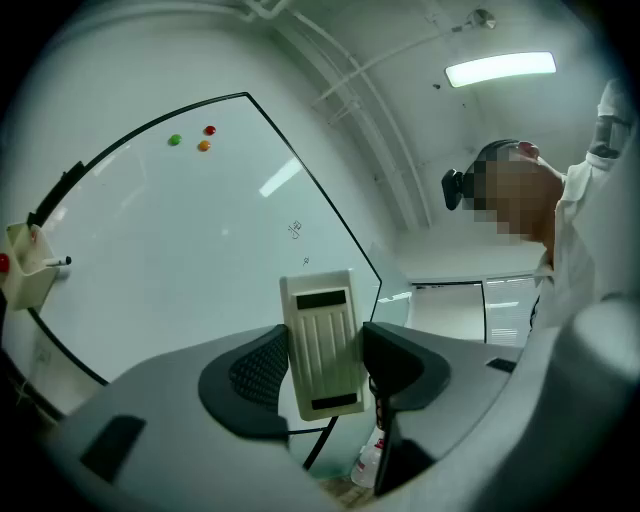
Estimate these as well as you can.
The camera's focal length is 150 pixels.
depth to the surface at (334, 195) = 1268 mm
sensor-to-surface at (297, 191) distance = 507 mm
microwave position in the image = No microwave in view
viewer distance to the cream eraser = 91 mm
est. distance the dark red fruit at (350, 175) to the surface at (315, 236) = Not in this picture
